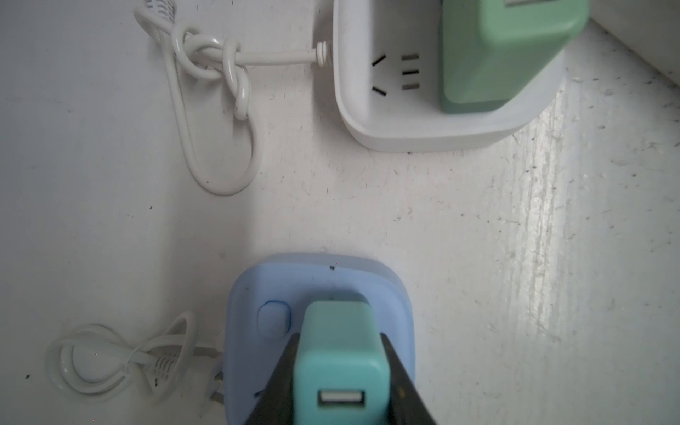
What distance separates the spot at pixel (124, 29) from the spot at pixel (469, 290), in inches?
about 11.3 inches
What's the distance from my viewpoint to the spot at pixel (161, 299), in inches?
about 6.7 inches
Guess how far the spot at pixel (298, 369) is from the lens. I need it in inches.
about 2.6 inches
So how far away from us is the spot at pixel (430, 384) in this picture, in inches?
about 5.3 inches
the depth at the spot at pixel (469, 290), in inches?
about 5.1 inches
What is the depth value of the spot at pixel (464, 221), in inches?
about 5.1 inches
